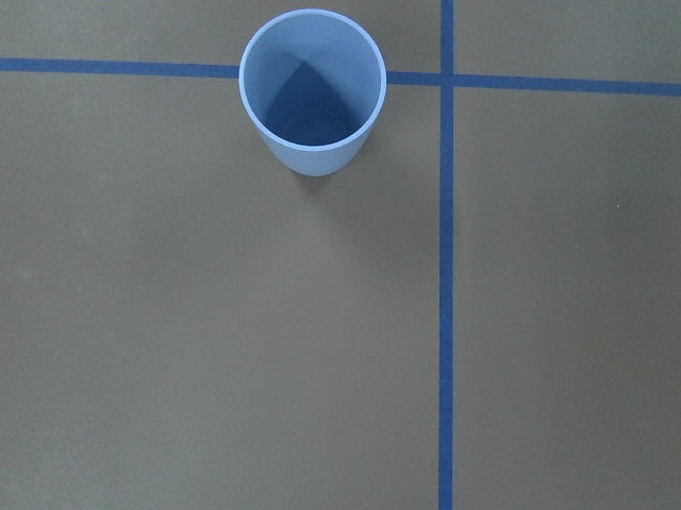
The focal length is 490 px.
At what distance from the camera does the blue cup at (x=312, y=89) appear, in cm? 34.5 centimeters.
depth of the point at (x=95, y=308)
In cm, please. 35.9 centimeters.
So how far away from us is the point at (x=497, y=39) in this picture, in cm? 38.3 centimeters.
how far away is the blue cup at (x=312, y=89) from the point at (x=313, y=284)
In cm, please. 13.8 centimeters.
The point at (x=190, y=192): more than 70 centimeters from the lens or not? No.
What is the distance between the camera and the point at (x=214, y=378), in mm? 359 millimeters.
